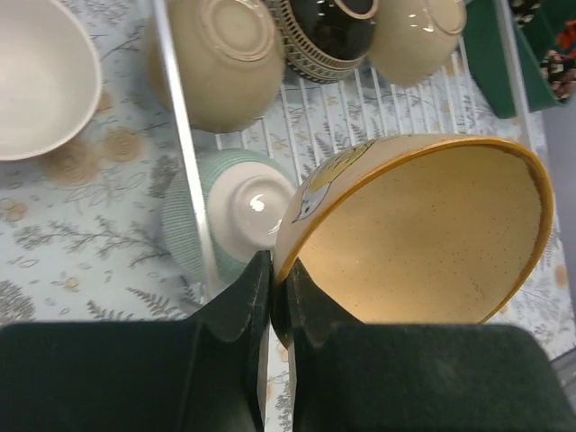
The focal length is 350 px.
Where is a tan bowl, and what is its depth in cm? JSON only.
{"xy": [415, 229], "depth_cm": 17.1}
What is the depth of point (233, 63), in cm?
23.2
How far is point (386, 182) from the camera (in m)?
0.157
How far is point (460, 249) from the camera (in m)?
0.162
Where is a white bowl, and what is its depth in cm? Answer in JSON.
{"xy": [50, 76], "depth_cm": 26.4}
